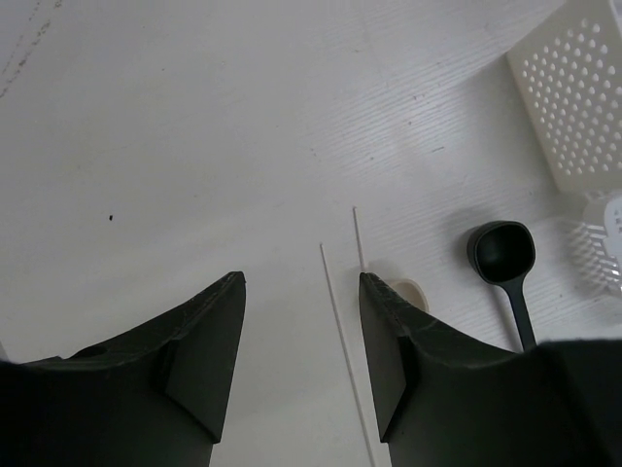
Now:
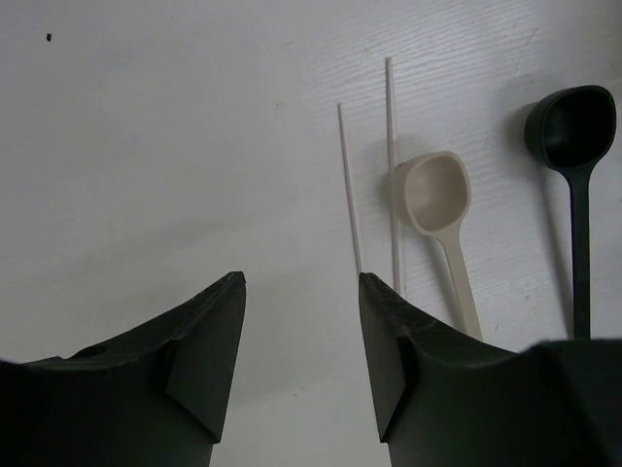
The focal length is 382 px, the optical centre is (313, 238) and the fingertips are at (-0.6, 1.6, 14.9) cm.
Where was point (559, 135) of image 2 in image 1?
[494, 255]
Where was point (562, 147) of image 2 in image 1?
[497, 264]
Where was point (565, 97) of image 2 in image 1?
[495, 228]
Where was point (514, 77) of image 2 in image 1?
[454, 211]
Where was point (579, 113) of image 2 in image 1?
[506, 239]
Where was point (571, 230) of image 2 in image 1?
[516, 322]
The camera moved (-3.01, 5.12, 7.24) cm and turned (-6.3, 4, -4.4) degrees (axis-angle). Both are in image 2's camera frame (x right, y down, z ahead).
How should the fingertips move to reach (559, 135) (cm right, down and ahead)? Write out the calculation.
In image 1: (494, 255)
Lens distortion: small
Without the rotation = (494, 255) rotated by (6.3, -4, 4.4) degrees = (462, 226)
Disparity in x = 462 − 559 = -97 px
Pixels from centre = 462 − 313 = 149 px
Depth = (focal length × move right − pixels from centre × move ahead) ÷ disparity = (382 × (-3.01) − 149 × 7.24) ÷ (-97) = (-1149.82 − 1078.76) ÷ (-97) = -2228.58 ÷ (-97) = 23.0 cm
Right of the camera ≈ 15.0 cm
Down from the camera ≈ -6.3 cm
Offset = (right, down, depth) − fingertips = (15.0, -6.3, 23.0) − (-0.6, 1.6, 14.9) = (15.6, -7.9, 8.1) cm
If I closed now, would that point be between the fingertips? no
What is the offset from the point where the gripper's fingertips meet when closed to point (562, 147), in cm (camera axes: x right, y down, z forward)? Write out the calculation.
In image 1: (497, 264)
Lens distortion: small
Without the rotation = (497, 264) rotated by (6.3, -4, 4.4) degrees = (464, 234)
Disparity in x = 464 − 562 = -98 px
Pixels from centre = 464 − 313 = 151 px
Depth = (focal length × move right − pixels from centre × move ahead) ÷ disparity = (382 × (-3.01) − 151 × 7.24) ÷ (-98) = (-1149.82 − 1093.24) ÷ (-98) = -2243.06 ÷ (-98) = 22.9 cm
Right of the camera ≈ 15.1 cm
Down from the camera ≈ -5.6 cm
Offset = (right, down, depth) − fingertips = (15.1, -5.6, 22.9) − (-0.6, 1.6, 14.9) = (15.7, -7.2, 8.0) cm
If I closed now, would that point be between the fingertips? no
